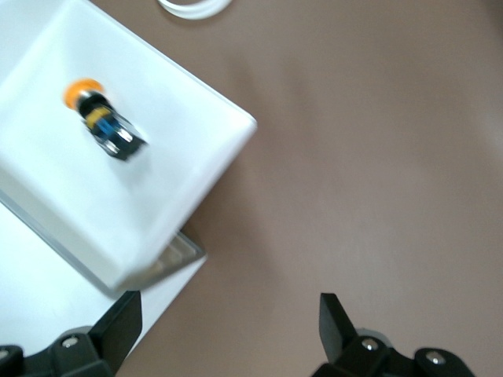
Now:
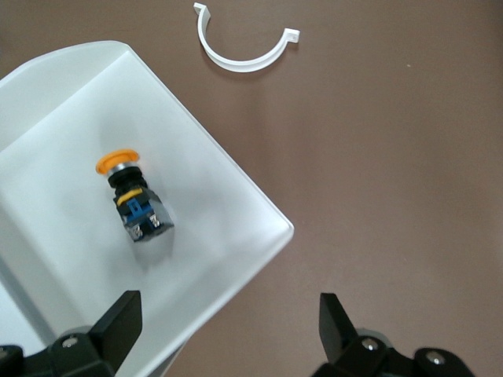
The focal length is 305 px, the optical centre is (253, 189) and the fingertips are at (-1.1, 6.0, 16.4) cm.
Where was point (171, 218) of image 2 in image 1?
[143, 137]
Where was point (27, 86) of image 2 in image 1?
out of view
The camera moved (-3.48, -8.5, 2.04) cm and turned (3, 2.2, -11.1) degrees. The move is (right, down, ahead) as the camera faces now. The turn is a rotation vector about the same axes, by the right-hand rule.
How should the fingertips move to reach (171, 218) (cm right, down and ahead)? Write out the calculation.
Match in image 1: (143, 137)
Lens distortion: small
With the camera's turn undone = (143, 137) rotated by (-3, -2.2, 11.1) degrees = (141, 131)
Parallax in y = 131 − 218 = -87 px
Pixels from centre = 131 − 189 = -58 px
Depth = (focal length × move down − pixels from centre × move ahead) ÷ parallax = (305 × (-8.5) − (-58) × 2.04) ÷ (-87) = (-2592.5 − (-118.32)) ÷ (-87) = -2474.18 ÷ (-87) = 28.4 cm
Right of the camera = (x − centre x) × depth ÷ focal length = (171 − 253) × 28.4 ÷ 305 = -7.6 cm
Down from the camera = (y − centre y) × depth ÷ focal length = (218 − 189) × 28.4 ÷ 305 = 2.7 cm
From the fingertips = (right, down, depth) − fingertips = (-7.6, 2.7, 28.4) − (-1.1, 6.0, 16.4) = (-6.5, -3.3, 12.0) cm
Between the fingers? no
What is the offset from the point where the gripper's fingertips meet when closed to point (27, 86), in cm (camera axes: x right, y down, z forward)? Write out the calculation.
Match in image 1: out of view, so can't triangulate
Estimated depth ≈ 26.7 cm
Right of the camera ≈ -20.0 cm
Down from the camera ≈ -9.2 cm
From the fingertips = (right, down, depth) − fingertips = (-20.0, -9.2, 26.7) − (-1.1, 6.0, 16.4) = (-18.9, -15.2, 10.3) cm
Between the fingers? no
